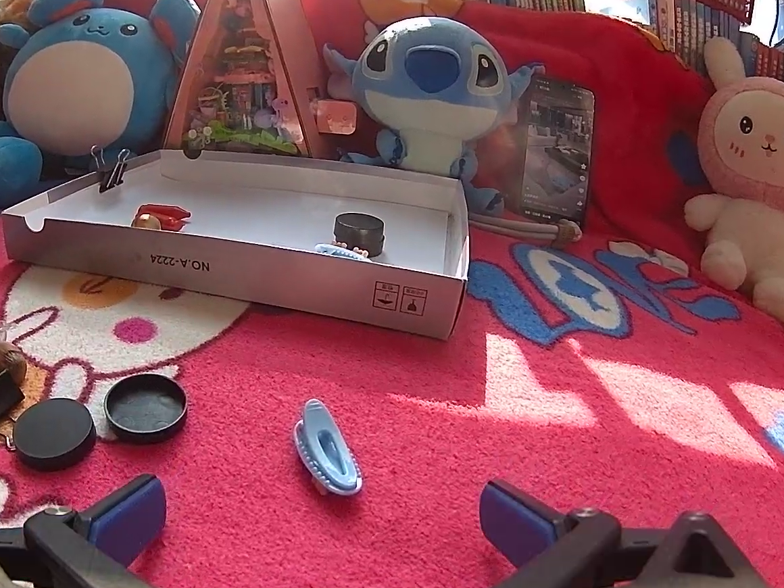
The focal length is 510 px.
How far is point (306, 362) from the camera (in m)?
0.232
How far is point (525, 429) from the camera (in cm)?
20.2
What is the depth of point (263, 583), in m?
0.139
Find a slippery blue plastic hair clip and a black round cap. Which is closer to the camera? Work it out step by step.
Slippery blue plastic hair clip: pixel (324, 451), depth ≈ 17.3 cm
Black round cap: pixel (353, 228), depth ≈ 32.2 cm
Depths: 17.3 < 32.2
Answer: slippery blue plastic hair clip
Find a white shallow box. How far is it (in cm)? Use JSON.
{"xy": [259, 213], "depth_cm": 39.2}
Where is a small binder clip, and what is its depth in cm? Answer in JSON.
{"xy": [109, 174], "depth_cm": 38.6}
